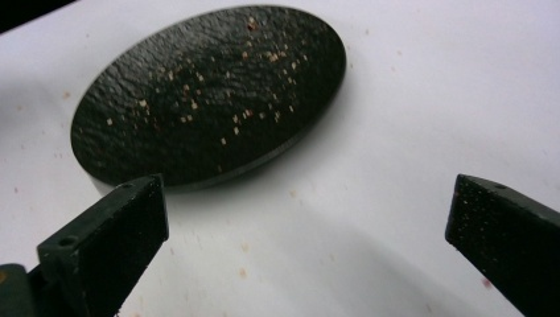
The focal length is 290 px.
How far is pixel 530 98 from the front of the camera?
173 millimetres

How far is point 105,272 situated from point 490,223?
0.093m

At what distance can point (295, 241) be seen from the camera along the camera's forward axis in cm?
14.8

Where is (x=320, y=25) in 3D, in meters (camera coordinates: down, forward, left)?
(-0.106, 0.229, -0.033)

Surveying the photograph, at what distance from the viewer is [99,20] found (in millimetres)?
387

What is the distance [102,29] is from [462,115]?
41.2cm

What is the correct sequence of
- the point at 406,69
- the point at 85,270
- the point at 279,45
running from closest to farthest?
the point at 85,270
the point at 406,69
the point at 279,45

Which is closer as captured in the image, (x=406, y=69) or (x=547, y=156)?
(x=547, y=156)

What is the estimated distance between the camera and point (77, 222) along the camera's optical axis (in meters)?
0.064

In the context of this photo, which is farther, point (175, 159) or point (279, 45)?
point (279, 45)

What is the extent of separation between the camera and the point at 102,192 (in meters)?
0.194

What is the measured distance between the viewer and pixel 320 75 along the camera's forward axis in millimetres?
197

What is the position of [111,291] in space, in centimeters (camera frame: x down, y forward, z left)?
(3.0, 6.4, 3.8)

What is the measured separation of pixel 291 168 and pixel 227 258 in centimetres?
6.3

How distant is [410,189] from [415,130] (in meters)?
0.043

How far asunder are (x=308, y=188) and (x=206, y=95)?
114mm

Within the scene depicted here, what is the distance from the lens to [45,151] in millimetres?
233

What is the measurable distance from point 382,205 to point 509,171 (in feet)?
0.223

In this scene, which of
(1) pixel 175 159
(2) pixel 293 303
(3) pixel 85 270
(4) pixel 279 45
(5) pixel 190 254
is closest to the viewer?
(3) pixel 85 270

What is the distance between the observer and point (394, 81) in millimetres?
206

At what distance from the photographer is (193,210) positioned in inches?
6.73

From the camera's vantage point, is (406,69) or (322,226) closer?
(322,226)

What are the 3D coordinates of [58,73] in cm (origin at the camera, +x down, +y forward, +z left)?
(-9.4, 31.5, 24.4)
